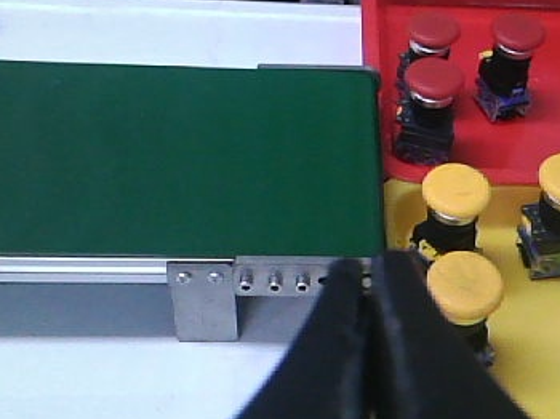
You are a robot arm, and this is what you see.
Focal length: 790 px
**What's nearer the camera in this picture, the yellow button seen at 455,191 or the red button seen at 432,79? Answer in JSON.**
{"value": "yellow button"}

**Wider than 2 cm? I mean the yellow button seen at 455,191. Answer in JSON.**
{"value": true}

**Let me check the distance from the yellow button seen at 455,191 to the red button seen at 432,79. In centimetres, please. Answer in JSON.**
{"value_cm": 9.3}

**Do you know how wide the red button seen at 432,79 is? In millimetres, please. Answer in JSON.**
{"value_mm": 35}

